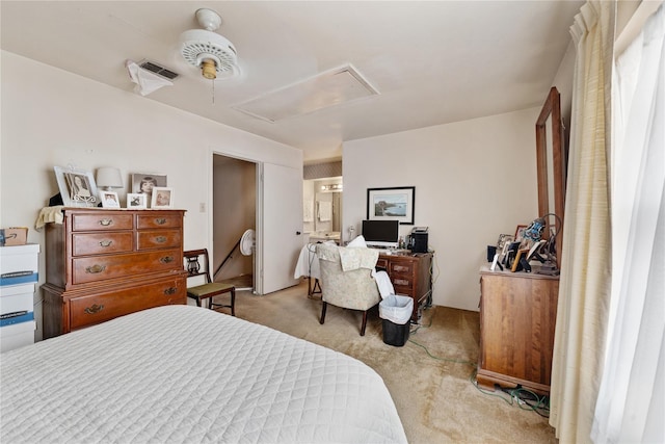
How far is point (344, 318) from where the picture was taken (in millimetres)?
3123

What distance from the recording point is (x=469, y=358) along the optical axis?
7.47ft

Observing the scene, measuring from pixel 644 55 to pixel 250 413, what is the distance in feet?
6.10

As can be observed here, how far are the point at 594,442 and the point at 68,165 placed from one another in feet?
12.2

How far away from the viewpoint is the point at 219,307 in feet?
11.3

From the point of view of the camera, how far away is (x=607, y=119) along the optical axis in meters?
1.12

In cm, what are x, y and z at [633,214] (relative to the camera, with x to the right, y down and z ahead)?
(116, -3, 104)

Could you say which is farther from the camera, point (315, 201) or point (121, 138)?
point (315, 201)

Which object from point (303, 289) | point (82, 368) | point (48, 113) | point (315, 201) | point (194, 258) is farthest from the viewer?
point (315, 201)

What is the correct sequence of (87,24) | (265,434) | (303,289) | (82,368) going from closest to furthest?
(265,434)
(82,368)
(87,24)
(303,289)

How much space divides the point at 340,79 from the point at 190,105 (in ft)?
5.54

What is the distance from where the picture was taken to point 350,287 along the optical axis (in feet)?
8.77

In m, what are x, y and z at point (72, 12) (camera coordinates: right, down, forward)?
(-1.50, -1.21, 1.56)

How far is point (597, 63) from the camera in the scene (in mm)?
1221

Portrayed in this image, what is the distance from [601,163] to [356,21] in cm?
147

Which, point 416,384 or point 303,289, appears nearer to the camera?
point 416,384

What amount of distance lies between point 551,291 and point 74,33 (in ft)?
11.4

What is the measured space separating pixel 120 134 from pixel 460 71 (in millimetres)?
3079

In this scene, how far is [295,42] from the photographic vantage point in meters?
1.80

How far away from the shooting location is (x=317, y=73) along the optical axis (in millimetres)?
2189

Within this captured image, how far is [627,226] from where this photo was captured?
108 cm

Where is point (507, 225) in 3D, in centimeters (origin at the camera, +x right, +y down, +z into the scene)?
(205, 4, 316)

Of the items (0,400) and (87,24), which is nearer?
(0,400)
